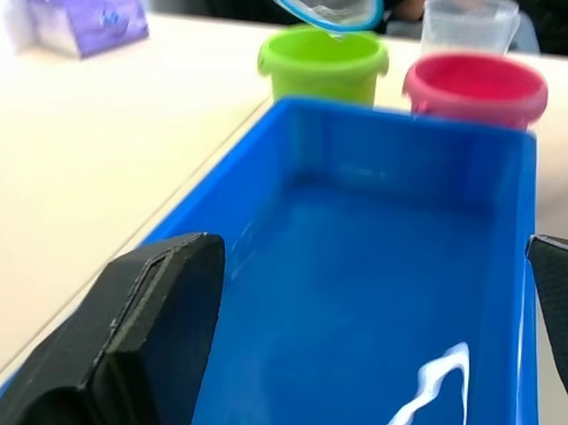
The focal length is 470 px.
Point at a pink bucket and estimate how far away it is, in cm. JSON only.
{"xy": [483, 88], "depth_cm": 41.9}
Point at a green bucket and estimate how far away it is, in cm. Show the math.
Location: (355, 67)
Endpoints: (259, 60), (387, 67)
Span in the image = √((387 − 259)² + (67 − 60)²) = 128 px
Real span ≈ 10.8 cm
Distance from the camera = focal length × real span / span in the image = 470 × 10.8 / 128 = 39.7 cm
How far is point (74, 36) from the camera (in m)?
0.616
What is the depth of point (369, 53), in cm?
43.7
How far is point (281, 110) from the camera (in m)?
0.344
